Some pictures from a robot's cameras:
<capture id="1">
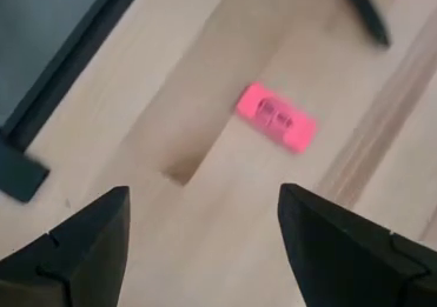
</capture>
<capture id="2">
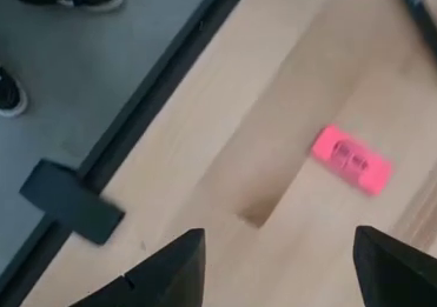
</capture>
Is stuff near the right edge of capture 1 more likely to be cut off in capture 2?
yes
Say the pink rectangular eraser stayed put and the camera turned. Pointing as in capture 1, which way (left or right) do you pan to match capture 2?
left
